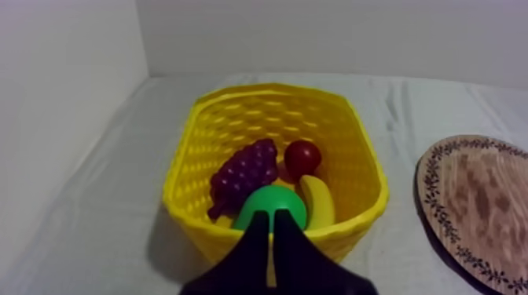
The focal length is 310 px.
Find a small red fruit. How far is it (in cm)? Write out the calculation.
Position in the image: (302, 157)
Edge pixels: (285, 167), (318, 149)
Size in pixels = √((318 - 285)² + (167 - 149)²) = 38 px
True size ≈ 4.9 cm
Distance = focal length × true size / size in pixels = 310 × 4.9 / 38 = 40.0 cm
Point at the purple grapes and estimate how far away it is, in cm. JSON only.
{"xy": [246, 174], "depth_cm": 34.8}
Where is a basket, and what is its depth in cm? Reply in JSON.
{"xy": [354, 232], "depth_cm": 21.8}
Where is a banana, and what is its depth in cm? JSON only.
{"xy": [318, 203], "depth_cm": 32.7}
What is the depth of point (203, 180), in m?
0.35
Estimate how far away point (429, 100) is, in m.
0.56
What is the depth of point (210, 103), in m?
0.38
